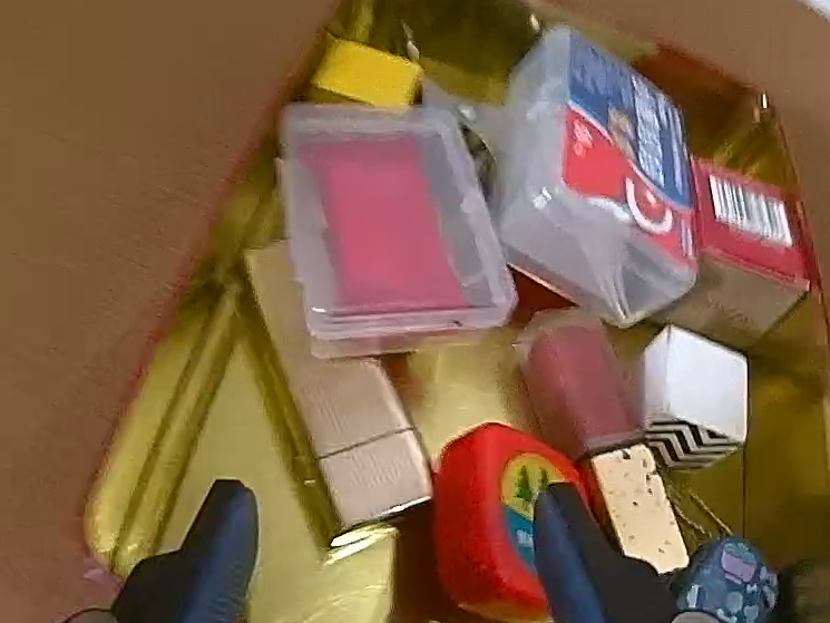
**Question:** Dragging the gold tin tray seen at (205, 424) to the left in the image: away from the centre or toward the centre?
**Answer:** away from the centre

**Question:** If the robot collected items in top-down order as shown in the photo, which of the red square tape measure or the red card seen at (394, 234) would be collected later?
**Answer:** the red square tape measure

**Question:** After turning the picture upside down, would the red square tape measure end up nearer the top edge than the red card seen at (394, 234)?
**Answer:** yes

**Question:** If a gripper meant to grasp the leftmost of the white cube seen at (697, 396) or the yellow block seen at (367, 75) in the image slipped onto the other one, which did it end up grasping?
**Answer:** the white cube

